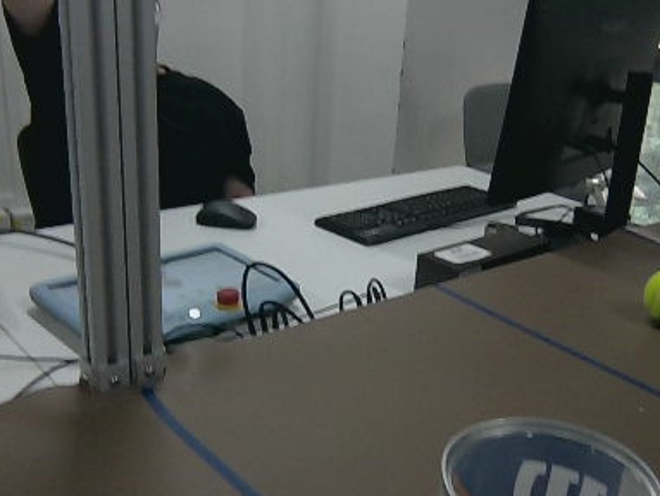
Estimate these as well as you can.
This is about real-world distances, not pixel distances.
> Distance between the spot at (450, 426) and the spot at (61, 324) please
approx. 58.3 cm
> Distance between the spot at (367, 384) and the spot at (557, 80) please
approx. 68.9 cm
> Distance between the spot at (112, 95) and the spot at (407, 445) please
approx. 35.7 cm
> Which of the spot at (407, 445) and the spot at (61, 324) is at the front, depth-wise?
the spot at (407, 445)
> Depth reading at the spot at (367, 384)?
approx. 73.4 cm
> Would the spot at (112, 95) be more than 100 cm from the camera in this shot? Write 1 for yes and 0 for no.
0
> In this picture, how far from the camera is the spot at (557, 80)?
approx. 121.5 cm
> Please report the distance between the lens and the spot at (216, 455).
approx. 62.1 cm
